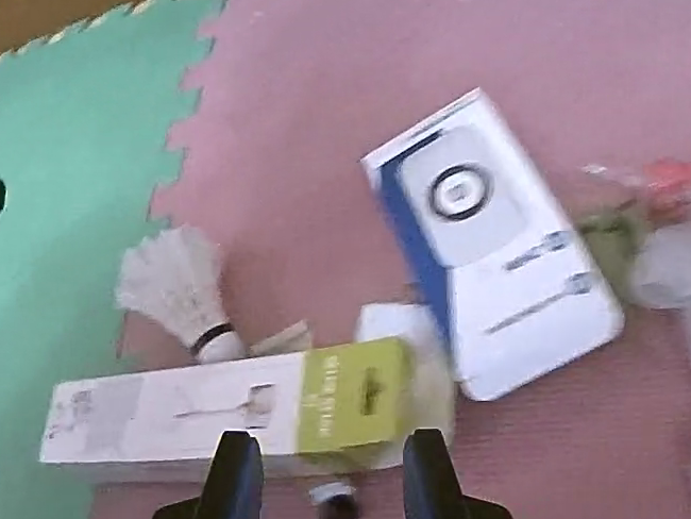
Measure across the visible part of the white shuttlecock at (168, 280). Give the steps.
Real span ≈ 6.3 cm
Edges: (156, 234), (187, 348)
Span in the image = √((187 - 156)² + (348 - 234)²) = 118 px
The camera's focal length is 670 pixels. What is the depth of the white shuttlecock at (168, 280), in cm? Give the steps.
Depth = focal length · real span / span in the image = 670 · 6.3 / 118 = 35.8 cm
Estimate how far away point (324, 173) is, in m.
0.39
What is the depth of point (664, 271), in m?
0.27
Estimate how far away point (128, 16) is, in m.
0.54
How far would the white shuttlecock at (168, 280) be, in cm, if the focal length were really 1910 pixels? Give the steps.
Depth = focal length · real span / span in the image = 1910 · 6.3 / 118 = 102.0 cm
